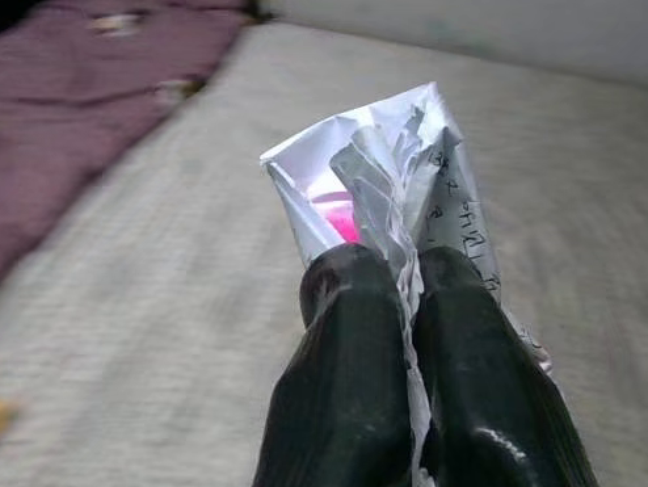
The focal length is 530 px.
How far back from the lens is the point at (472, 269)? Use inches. Roughly 3.5 in.
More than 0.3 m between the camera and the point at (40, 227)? yes
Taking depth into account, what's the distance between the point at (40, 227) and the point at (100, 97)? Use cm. I'd say 32.5 cm.
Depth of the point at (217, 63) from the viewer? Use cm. Around 108.4 cm.
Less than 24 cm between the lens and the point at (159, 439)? no
